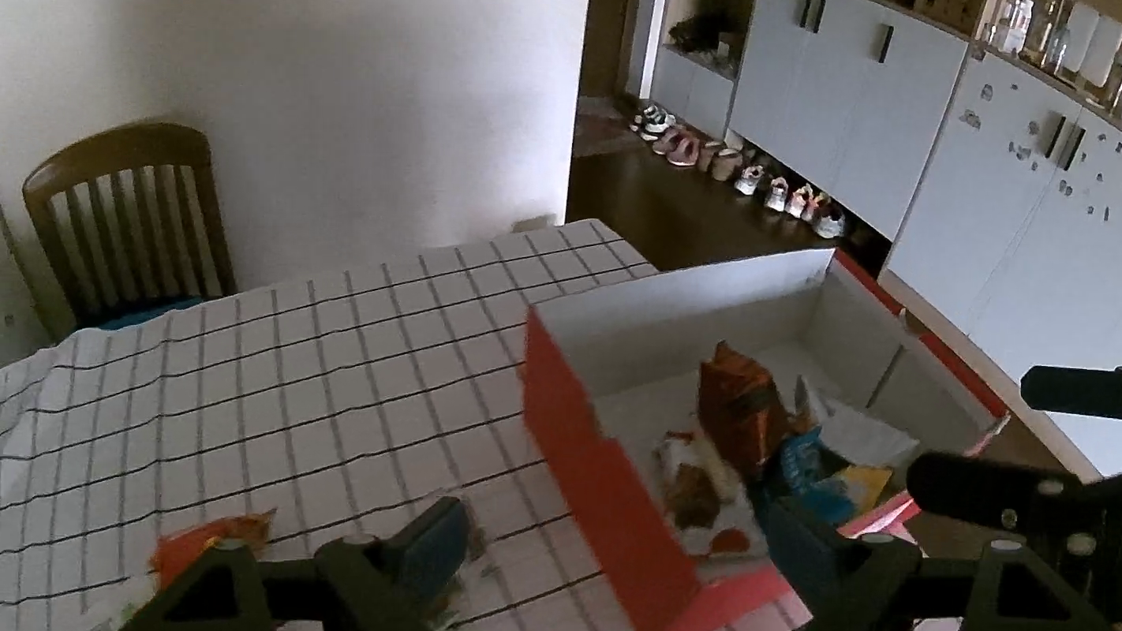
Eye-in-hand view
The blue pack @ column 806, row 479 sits 0.377 metres from the camera.
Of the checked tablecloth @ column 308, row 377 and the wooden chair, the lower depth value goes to the checked tablecloth.
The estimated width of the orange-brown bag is 0.077 metres.
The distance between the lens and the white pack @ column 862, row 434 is 0.425 metres.
